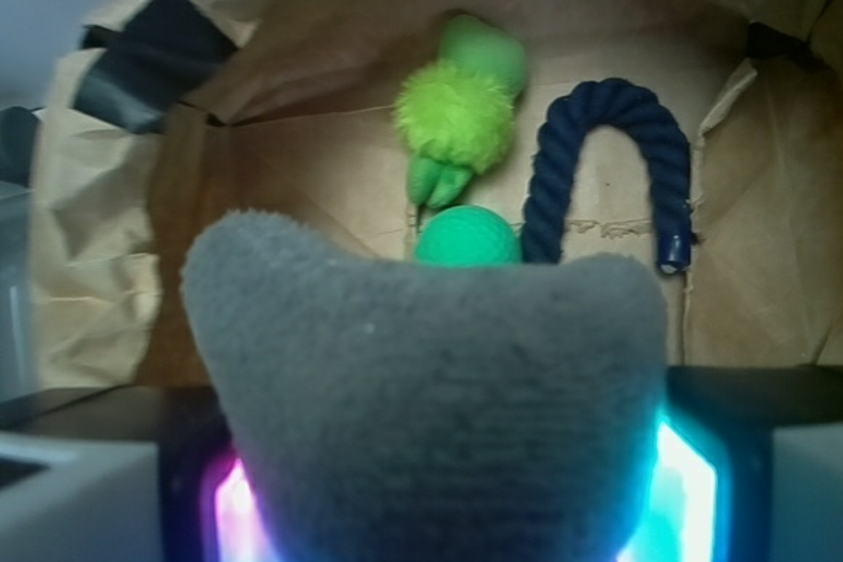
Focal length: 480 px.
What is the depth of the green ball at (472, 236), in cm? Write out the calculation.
Actual size ≈ 3.6 cm
Endpoints: (420, 236), (516, 236)
Size in pixels = 516 - 420 = 96 px
Distance = focal length · actual size / size in pixels = 480 · 3.6 / 96 = 18.0 cm
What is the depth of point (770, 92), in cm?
18.8
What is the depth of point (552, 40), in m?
0.204
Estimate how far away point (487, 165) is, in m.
0.186
